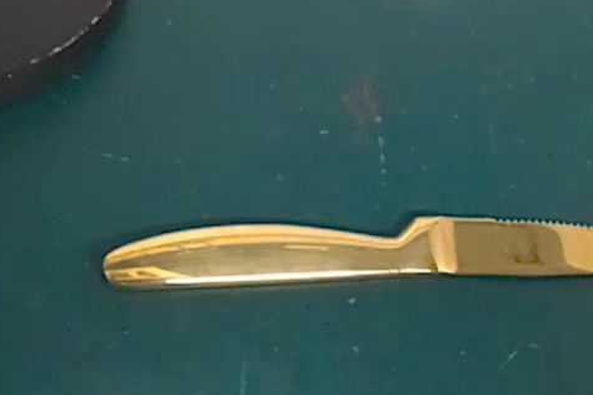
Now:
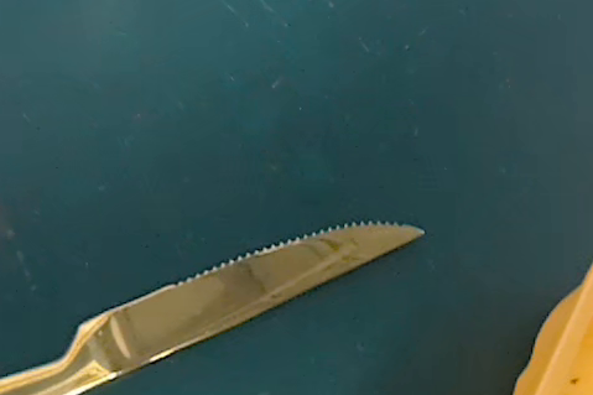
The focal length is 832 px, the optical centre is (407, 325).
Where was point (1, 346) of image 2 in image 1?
[347, 206]
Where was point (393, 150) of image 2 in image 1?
out of view
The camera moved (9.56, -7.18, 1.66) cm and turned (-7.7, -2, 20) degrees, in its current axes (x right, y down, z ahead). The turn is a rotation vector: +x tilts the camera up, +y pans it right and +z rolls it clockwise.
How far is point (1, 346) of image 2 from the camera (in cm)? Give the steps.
Same point in image 1: (347, 206)
Lens distortion: small, but non-square pixels can throw off triangulation
Depth ~ 25.5 cm
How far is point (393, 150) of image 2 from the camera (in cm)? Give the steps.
Same point in image 1: out of view, so can't triangulate
Depth ~ 30.4 cm
